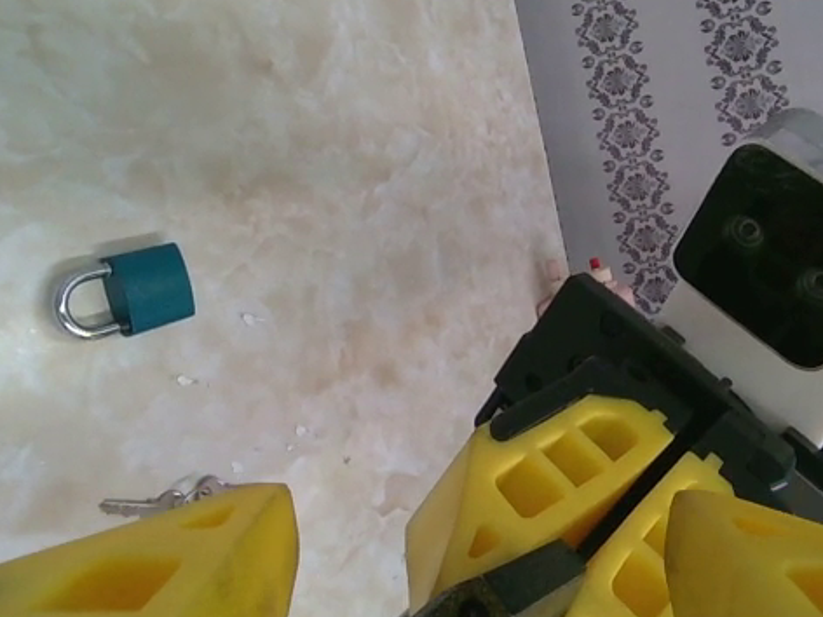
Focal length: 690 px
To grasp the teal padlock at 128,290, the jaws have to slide left.
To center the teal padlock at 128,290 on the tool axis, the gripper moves 6.2 in left and 2.7 in down.
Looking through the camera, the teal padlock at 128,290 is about 11.9 in away.
